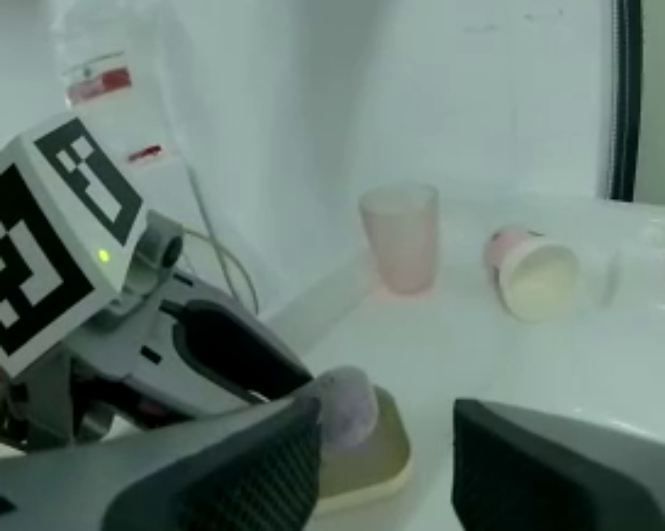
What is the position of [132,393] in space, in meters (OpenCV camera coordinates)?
(-0.085, 0.055, 0.149)

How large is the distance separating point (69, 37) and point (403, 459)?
4.051ft

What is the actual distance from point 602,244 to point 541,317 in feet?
0.41

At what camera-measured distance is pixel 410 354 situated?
0.996 ft

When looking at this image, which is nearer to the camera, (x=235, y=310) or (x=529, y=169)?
(x=235, y=310)

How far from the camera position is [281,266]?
0.96 m

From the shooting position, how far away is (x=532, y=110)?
33.8cm

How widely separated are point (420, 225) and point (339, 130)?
32.1 cm

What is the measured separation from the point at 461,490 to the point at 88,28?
1239 millimetres

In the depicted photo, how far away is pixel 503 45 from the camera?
0.32 m

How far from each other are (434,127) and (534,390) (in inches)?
13.32

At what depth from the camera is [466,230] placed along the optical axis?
1.403 feet

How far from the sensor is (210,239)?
115.6 centimetres

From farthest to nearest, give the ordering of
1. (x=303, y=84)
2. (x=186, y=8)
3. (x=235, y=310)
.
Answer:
(x=186, y=8) → (x=303, y=84) → (x=235, y=310)

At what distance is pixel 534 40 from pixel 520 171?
5.91 inches

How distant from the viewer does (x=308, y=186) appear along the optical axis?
0.71 metres

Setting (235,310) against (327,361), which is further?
(327,361)

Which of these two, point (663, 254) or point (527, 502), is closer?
point (527, 502)

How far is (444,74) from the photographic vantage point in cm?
39.2

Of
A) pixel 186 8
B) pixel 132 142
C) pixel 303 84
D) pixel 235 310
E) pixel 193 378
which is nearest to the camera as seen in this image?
pixel 193 378

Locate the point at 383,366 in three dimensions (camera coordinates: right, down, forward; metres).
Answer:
(0.041, 0.084, 0.300)

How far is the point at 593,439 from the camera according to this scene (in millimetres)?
63

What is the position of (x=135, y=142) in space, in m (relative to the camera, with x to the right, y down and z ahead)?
(-0.601, -0.353, 1.017)
